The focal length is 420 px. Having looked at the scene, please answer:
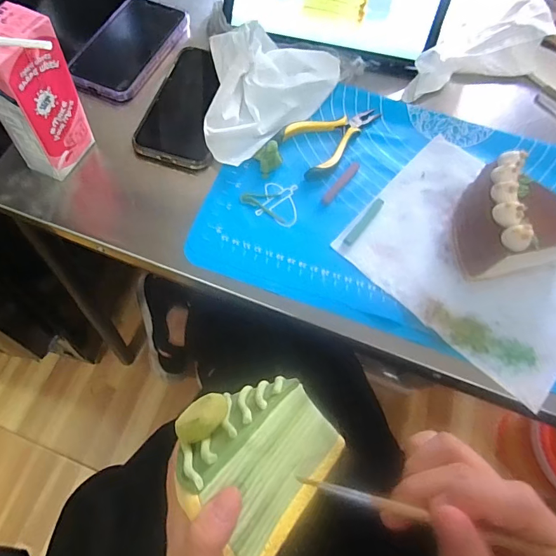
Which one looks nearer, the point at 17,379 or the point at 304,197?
the point at 304,197

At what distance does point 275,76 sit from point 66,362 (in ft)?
2.773

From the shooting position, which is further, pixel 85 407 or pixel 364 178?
pixel 85 407

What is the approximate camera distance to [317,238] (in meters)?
0.379

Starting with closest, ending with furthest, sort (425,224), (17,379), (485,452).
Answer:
1. (425,224)
2. (17,379)
3. (485,452)

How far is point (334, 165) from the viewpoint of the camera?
410mm

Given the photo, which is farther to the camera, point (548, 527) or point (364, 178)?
point (364, 178)

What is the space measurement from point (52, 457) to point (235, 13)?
95.2 centimetres

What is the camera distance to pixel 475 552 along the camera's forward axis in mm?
190

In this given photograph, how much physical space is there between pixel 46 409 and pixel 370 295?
0.883 m

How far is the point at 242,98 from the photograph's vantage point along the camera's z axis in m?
0.400

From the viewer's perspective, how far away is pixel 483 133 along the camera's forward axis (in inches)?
17.89

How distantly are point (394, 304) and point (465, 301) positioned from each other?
0.061 meters

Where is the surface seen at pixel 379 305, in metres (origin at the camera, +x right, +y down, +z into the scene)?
(0.082, 0.021, 0.365)

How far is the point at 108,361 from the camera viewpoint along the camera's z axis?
984 millimetres

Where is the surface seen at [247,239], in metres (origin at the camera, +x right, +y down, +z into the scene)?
(-0.028, -0.035, 0.367)

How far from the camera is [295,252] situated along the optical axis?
0.370 m

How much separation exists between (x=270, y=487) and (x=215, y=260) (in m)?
0.180

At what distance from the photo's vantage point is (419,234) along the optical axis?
0.395m

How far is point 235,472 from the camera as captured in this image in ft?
0.740

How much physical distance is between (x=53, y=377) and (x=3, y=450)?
6.91 inches

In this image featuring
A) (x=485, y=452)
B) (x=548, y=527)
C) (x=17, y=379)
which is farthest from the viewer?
(x=485, y=452)

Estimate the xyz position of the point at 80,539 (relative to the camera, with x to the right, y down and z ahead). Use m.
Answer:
(-0.234, 0.306, 0.502)
